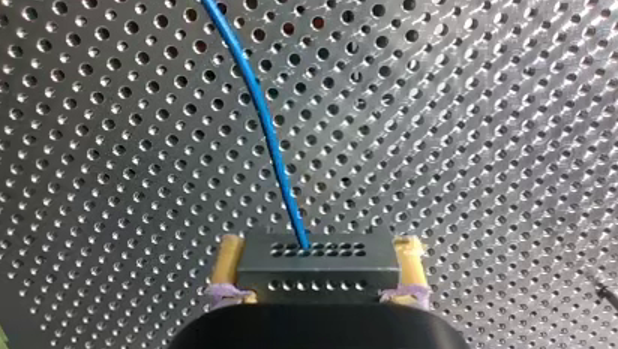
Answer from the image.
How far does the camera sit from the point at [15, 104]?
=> 31.9cm.
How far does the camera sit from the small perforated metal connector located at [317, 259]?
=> 11.2cm.
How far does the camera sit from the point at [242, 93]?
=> 32.4cm.
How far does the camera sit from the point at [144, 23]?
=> 29.9cm.
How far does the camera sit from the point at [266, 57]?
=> 31.0cm.
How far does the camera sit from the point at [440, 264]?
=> 38.7cm.
